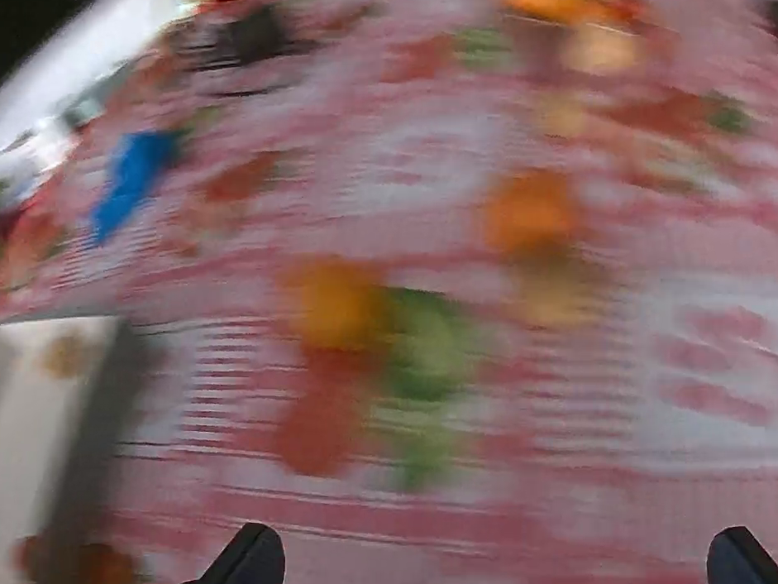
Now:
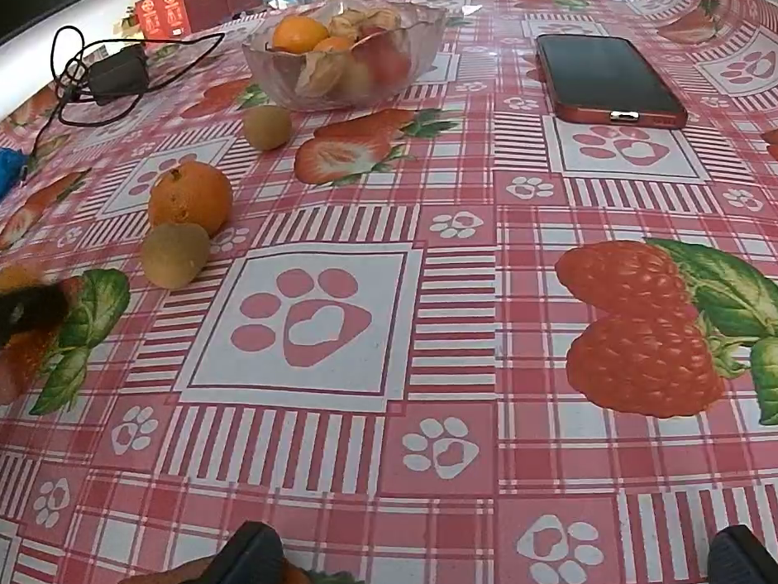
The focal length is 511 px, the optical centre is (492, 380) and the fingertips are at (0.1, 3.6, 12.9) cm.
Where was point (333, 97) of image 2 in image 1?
[604, 72]
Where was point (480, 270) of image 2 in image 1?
out of view
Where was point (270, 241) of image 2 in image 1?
[647, 265]
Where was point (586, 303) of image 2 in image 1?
out of view
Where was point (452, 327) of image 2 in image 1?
out of view
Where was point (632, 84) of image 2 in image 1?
out of view
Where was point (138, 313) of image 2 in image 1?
[507, 355]
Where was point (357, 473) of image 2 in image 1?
out of view
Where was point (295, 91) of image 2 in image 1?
[557, 62]
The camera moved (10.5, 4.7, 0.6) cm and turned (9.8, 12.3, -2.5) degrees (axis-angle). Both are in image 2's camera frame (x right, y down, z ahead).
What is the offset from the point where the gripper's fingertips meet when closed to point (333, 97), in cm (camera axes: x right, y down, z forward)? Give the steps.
Same point in image 1: (604, 72)
Lens distortion: too large to triangulate
Depth by eye ≈ 24.5 cm
Right of the camera ≈ -8.9 cm
Down from the camera ≈ -15.9 cm
Offset = (right, down, depth) − fingertips = (-8.9, -15.9, 24.5) − (0.1, 3.6, 12.9) = (-9.0, -19.5, 11.6) cm
Between the fingers? no
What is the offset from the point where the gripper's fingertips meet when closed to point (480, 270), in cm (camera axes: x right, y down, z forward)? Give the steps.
Same point in image 1: out of view, so can't triangulate
Depth by eye ≈ 17.1 cm
Right of the camera = (x − centre x) × depth ÷ focal length = (480 − 492) × 17.1 ÷ 511 = -0.4 cm
Down from the camera = (y − centre y) × depth ÷ focal length = (270 − 380) × 17.1 ÷ 511 = -3.7 cm
Offset = (right, down, depth) − fingertips = (-0.4, -3.7, 17.1) − (0.1, 3.6, 12.9) = (-0.5, -7.3, 4.2) cm
Between the fingers? no
